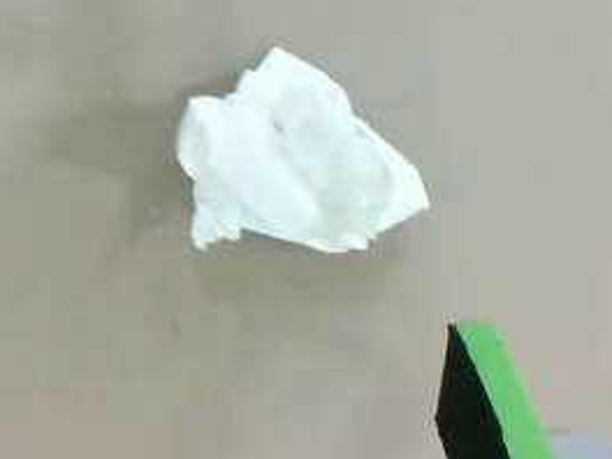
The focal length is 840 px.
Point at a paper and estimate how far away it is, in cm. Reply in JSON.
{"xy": [281, 161], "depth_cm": 23.2}
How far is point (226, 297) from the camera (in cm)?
25.7
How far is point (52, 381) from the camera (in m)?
0.252
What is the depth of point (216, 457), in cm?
26.0
